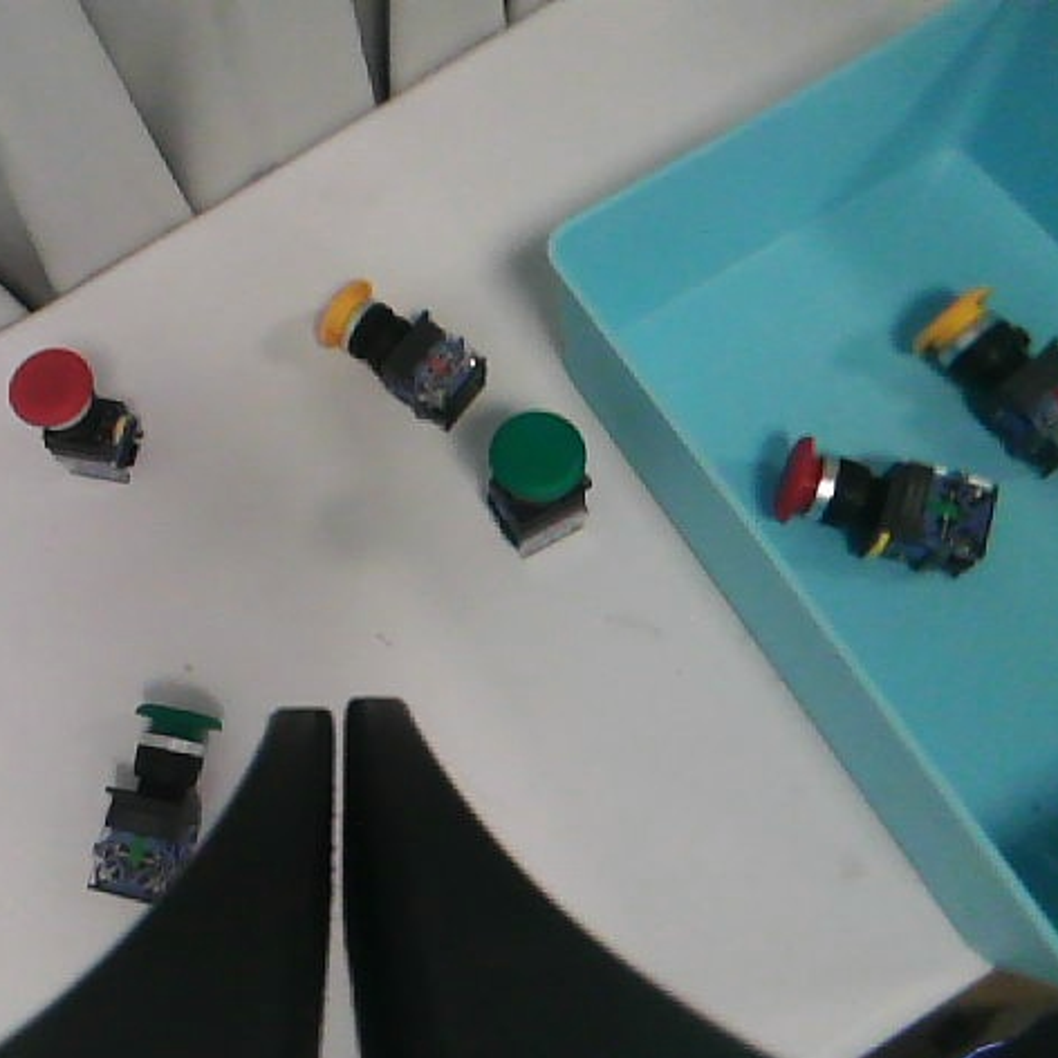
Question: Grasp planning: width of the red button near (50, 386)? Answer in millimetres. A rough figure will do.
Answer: 37

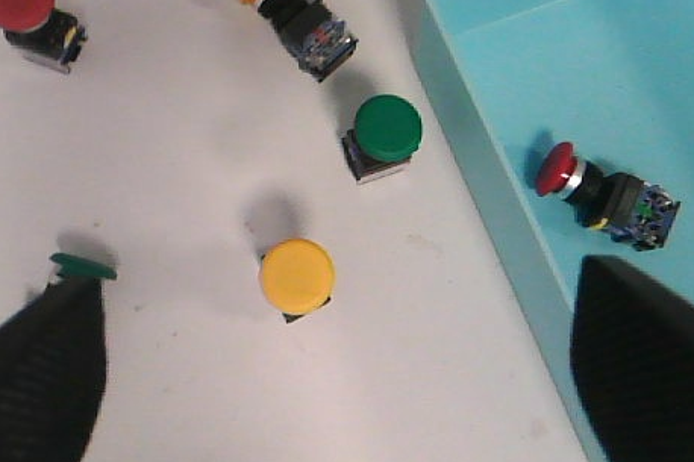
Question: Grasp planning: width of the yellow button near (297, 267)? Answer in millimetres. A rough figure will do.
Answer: 36

